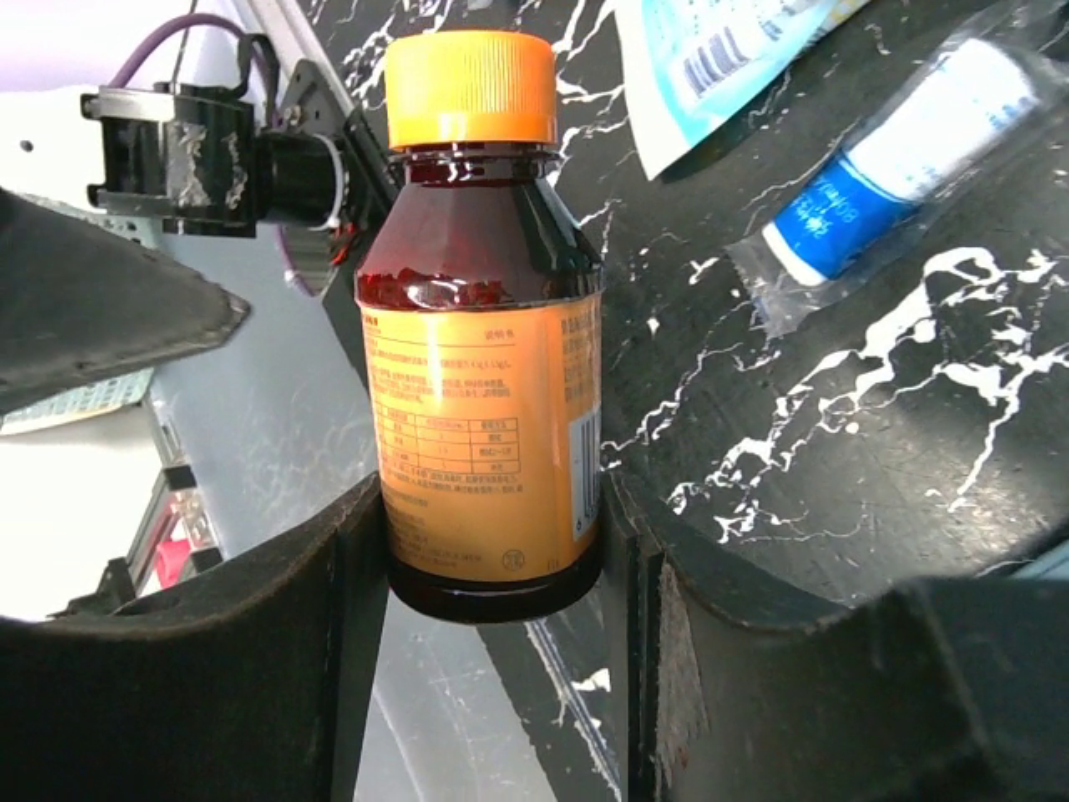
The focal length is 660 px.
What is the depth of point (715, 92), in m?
0.246
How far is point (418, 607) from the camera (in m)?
0.119
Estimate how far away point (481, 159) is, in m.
0.103
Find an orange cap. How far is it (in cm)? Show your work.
Pixel: (458, 84)
Endpoints: (387, 90), (554, 85)
Size in the image = √((554 − 387)² + (90 − 85)²) = 167 px
Real size ≈ 2.7 cm
Depth = focal length × real size / size in the image = 660 × 2.7 / 167 = 10.7 cm
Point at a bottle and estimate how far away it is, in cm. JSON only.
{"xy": [480, 276], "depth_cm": 10.1}
